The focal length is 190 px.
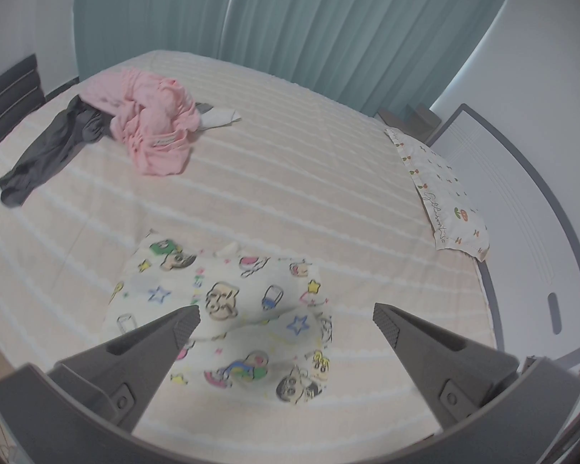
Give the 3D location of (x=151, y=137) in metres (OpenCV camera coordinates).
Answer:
(-0.259, -0.173, 0.268)

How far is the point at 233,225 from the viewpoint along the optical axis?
319mm

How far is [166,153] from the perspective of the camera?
30.1 cm

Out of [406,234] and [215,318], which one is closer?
[215,318]

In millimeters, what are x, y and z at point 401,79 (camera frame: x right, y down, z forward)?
(858, -1131, 1003)

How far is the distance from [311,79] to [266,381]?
5.138 ft

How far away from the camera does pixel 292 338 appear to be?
0.21 meters

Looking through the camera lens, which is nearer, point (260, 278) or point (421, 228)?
point (260, 278)

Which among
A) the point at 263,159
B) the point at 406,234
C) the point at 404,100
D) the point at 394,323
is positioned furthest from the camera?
the point at 404,100

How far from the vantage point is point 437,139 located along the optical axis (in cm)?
98.8

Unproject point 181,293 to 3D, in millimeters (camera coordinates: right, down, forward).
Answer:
(-135, 78, 207)

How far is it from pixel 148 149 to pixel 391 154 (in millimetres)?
909

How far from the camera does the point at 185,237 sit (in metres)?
0.28

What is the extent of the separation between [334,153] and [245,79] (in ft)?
2.01

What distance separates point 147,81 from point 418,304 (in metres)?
0.80

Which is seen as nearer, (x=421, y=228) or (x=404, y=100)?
(x=421, y=228)

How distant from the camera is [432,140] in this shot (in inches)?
40.49

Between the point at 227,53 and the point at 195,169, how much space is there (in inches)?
50.38

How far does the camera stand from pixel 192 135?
1.303 feet

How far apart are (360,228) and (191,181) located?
15.33 inches

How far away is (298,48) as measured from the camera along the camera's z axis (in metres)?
0.89

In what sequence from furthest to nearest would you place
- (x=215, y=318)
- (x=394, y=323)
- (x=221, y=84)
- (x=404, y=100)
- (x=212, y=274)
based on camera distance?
(x=404, y=100) → (x=221, y=84) → (x=212, y=274) → (x=215, y=318) → (x=394, y=323)

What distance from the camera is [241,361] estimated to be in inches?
7.04
